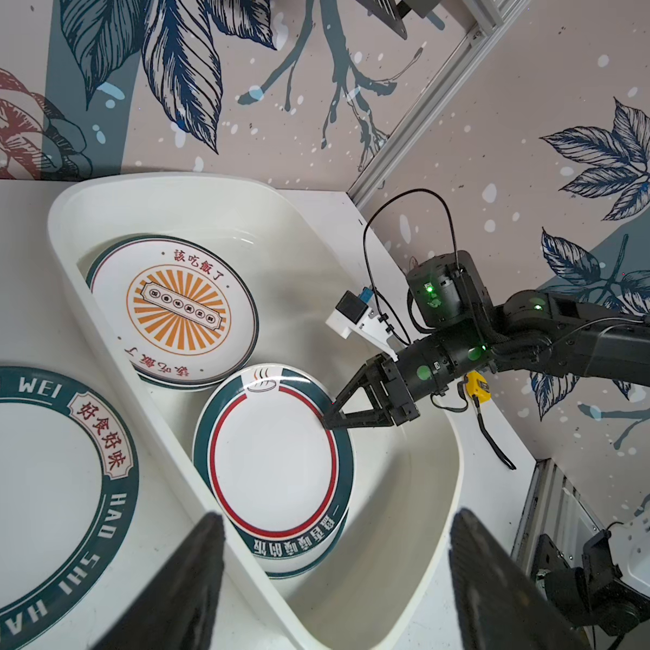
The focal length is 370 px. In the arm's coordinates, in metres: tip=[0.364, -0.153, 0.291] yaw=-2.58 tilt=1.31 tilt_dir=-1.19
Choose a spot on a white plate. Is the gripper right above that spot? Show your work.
White plate: pixel (275, 466)
Spot straight below the gripper: (111, 640)
Error right in the picture ≈ 0.105 m
Error up in the picture ≈ 0.140 m
Picture right, in the arm's axes = (cos(yaw), sin(yaw)) = (cos(-2.58), sin(-2.58)) = (-0.846, -0.533)
Picture up, in the arm's axes = (-sin(yaw), cos(yaw)) = (0.533, -0.846)
Move = error right × picture right + error up × picture up = 0.105 × (-0.846, -0.533) + 0.140 × (0.533, -0.846) = (-0.014, -0.174) m
New position = tip + move = (0.364, -0.153) + (-0.014, -0.174) = (0.350, -0.327) m
Distance to move = √((-0.014)² + (-0.174)²) = 0.175 m
Lined up (within 0.02 m)? 0.175 ≥ 0.02, so no
